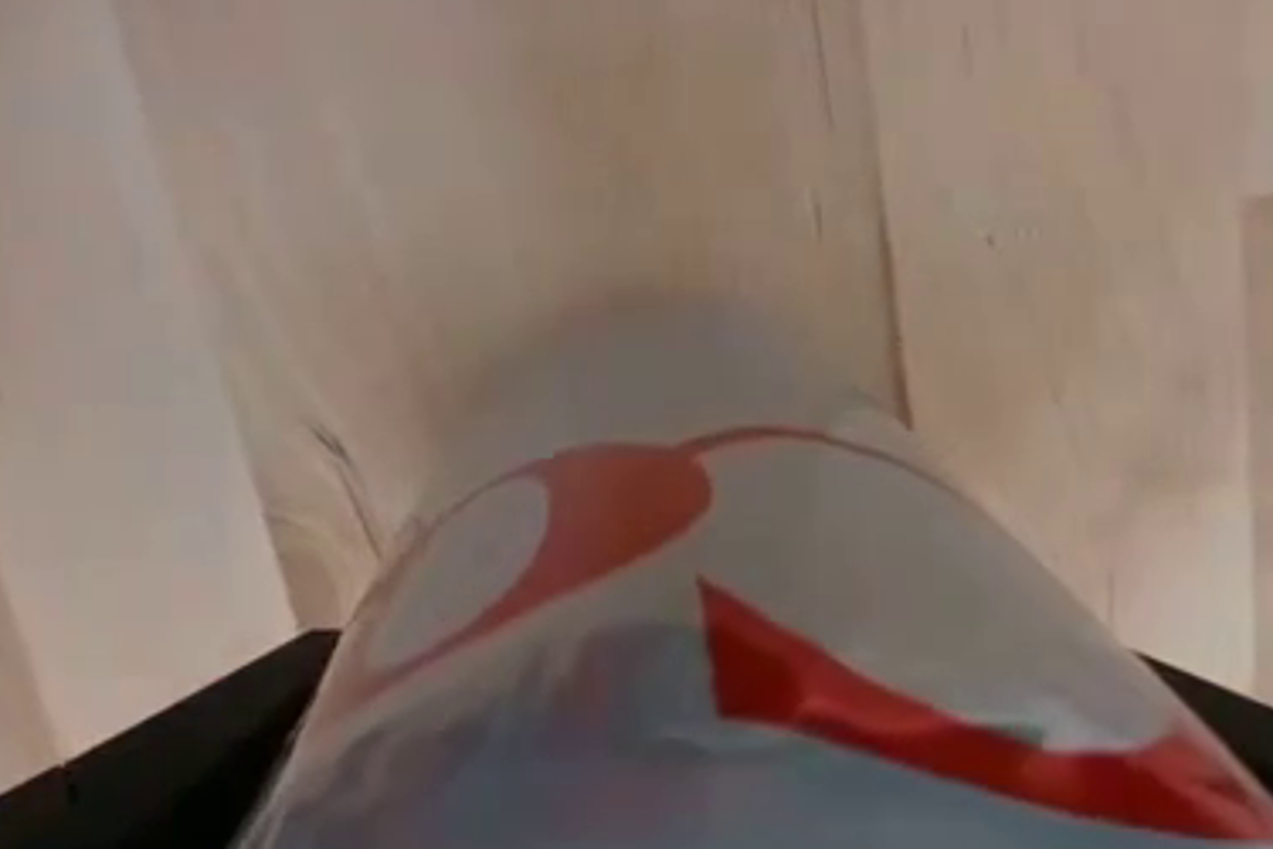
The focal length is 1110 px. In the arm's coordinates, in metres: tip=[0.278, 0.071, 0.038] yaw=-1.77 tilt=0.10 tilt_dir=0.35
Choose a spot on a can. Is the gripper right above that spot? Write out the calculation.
Can: at (748, 806)
Spot straight below the gripper: (697, 513)
Offset right in the picture ~ 0.000 m
Offset up in the picture ~ 0.017 m, ignoring height (the point only appears below the landing spot because of the viewpoint)
Picture right, in the arm's axes = (cos(yaw), sin(yaw)) = (cos(-1.77), sin(-1.77)) = (-0.198, -0.980)
Picture up, in the arm's axes = (-sin(yaw), cos(yaw)) = (0.980, -0.198)
Move = offset right * picture right + offset up * picture up = 0.000 * (-0.198, -0.980) + 0.017 * (0.980, -0.198) = (0.017, -0.003) m
Goal = tip + move = (0.278, 0.071) + (0.017, -0.003) = (0.295, 0.068) m
Distance to move = sqrt(0.017**2 + (-0.003)**2) = 0.017 m
Lined up (within 0.02 m)? 0.017 < 0.02, so yes
